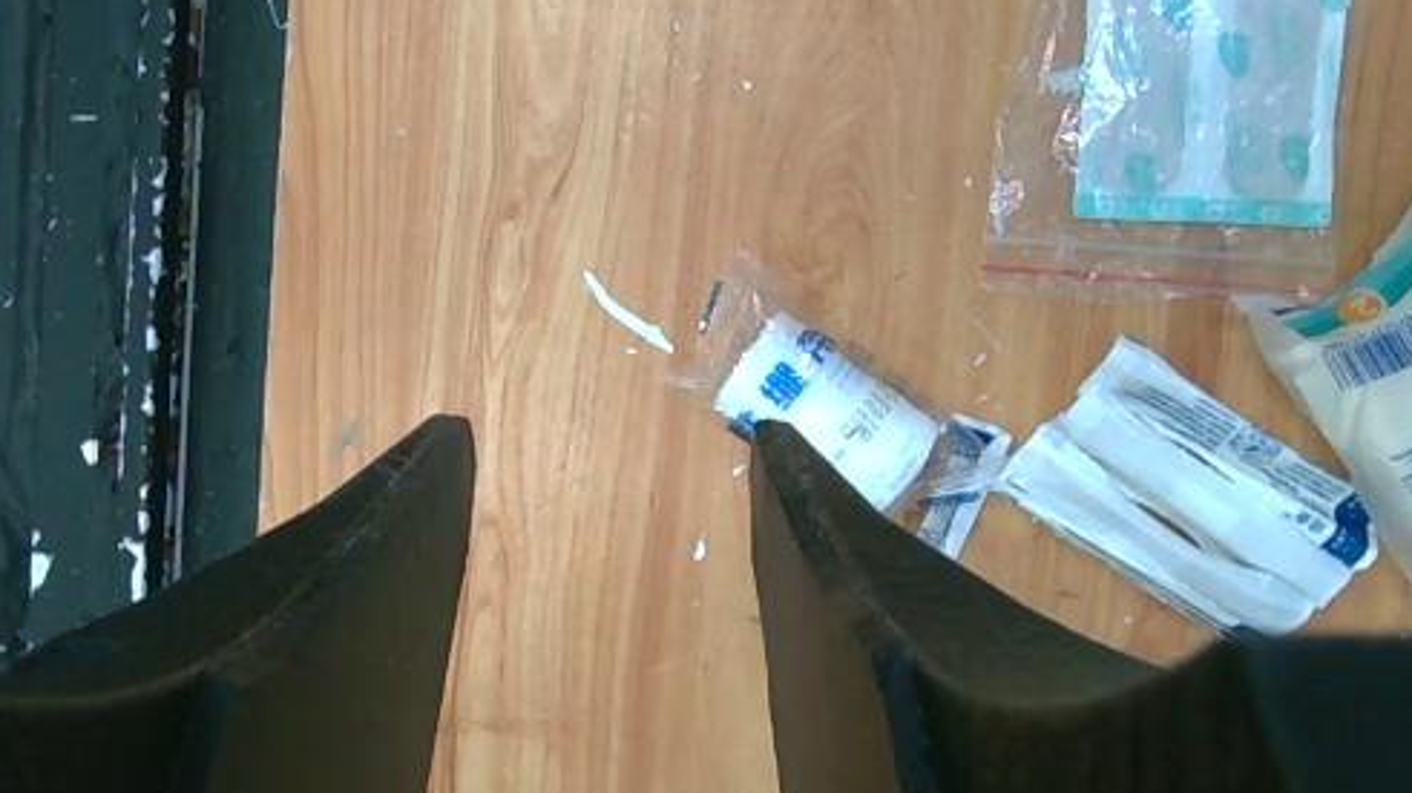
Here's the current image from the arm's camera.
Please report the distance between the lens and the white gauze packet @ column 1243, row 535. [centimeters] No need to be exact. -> 29 cm
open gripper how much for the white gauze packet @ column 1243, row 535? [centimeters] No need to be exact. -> 5 cm
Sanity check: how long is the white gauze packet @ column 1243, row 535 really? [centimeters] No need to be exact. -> 8 cm
